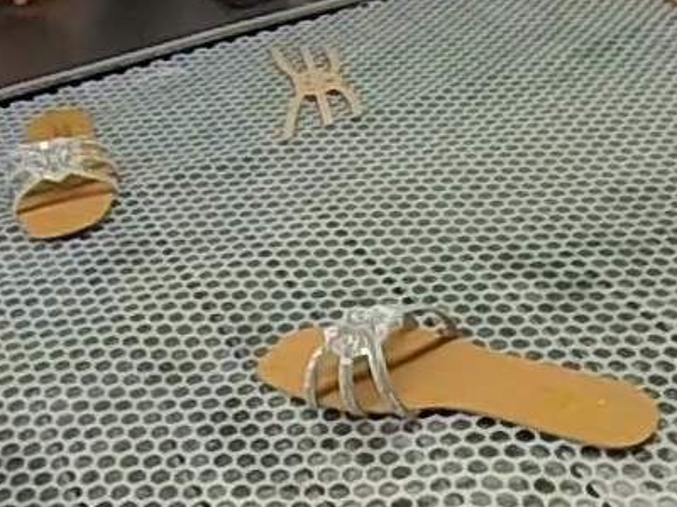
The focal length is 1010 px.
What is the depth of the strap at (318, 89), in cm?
102.3
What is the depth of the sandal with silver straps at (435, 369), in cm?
64.5
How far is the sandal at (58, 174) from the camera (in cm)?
92.7
